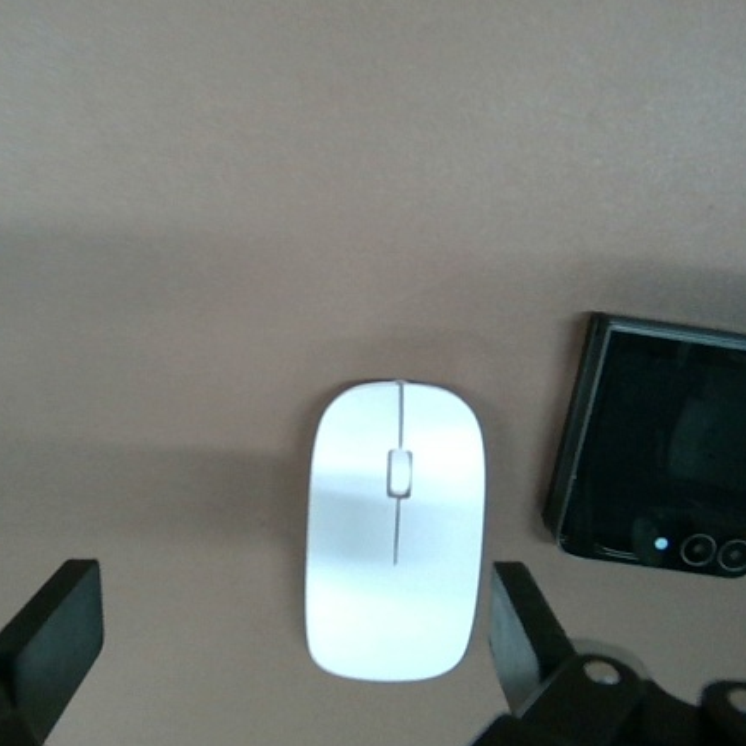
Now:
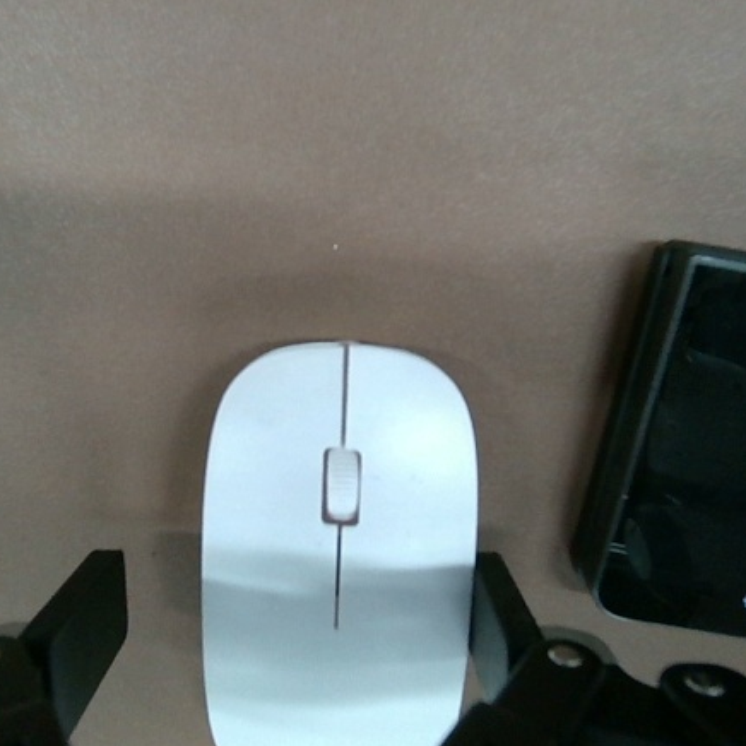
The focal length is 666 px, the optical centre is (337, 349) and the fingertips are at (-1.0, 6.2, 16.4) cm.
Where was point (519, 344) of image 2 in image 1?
[504, 378]
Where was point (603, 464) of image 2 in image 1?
[561, 456]
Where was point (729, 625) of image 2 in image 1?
[644, 560]
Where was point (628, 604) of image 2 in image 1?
[578, 547]
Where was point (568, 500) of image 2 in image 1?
[539, 478]
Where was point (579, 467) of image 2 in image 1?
[546, 459]
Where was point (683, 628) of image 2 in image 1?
[614, 563]
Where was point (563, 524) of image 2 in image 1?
[537, 496]
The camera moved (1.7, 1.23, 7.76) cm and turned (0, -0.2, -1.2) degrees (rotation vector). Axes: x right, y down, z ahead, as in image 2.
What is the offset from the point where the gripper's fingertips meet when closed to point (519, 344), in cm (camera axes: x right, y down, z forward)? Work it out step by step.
Same point in image 1: (504, 378)
Lens distortion: small
Corrected for the turn = (504, 378) rotated by (0, 0.2, 1.2) degrees = (506, 382)
Parallax in y = 382 - 344 = 38 px
Pixels from centre = 382 - 349 = 33 px
Depth = (focal length * move down - pixels from centre * move ahead) / parallax = (666 * 1.23 - 33 * 7.76) / 38 = (819.18 - 256.08) / 38 = 563.1 / 38 = 14.8 cm
Right of the camera = (x - centre x) * depth / focal length = (519 - 337) * 14.8 / 666 = 4.0 cm
Down from the camera = (y - centre y) * depth / focal length = (344 - 349) * 14.8 / 666 = -0.1 cm
Offset = (right, down, depth) - fingertips = (4.0, -0.1, 14.8) - (-1.0, 6.2, 16.4) = (5.0, -6.3, -1.6) cm
Is that point where the fingertips would close? no
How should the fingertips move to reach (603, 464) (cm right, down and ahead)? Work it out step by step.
Same point in image 1: (561, 456)
Lens distortion: small
Corrected for the turn = (561, 456) rotated by (0, 0.2, 1.2) degrees = (561, 461)
Parallax in x = 561 - 603 = -42 px
Pixels from centre = 561 - 337 = 224 px
Depth = (focal length * move right - pixels from centre * move ahead) / parallax = (666 * 1.7 - 224 * 7.76) / (-42) = (1132.2 - 1738.24) / (-42) = -606.04 / (-42) = 14.4 cm
Right of the camera = (x - centre x) * depth / focal length = (603 - 337) * 14.4 / 666 = 5.8 cm
Down from the camera = (y - centre y) * depth / focal length = (464 - 349) * 14.4 / 666 = 2.5 cm
Offset = (right, down, depth) - fingertips = (5.8, 2.5, 14.4) - (-1.0, 6.2, 16.4) = (6.8, -3.7, -2.0) cm
Is that point where the fingertips would close? no
